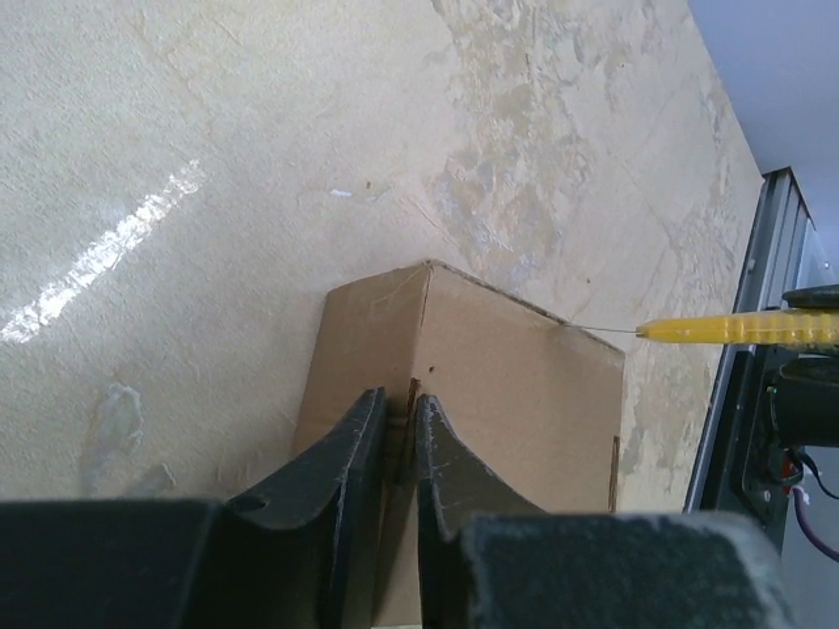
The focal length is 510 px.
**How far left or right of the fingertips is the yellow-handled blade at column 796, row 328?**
About 11.0 centimetres right.

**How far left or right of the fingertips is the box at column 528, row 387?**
About 4.2 centimetres right.

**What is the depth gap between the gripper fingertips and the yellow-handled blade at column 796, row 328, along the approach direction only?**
1.0 centimetres or so.

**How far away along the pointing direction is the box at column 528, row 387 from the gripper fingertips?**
I'd say 1.7 centimetres.

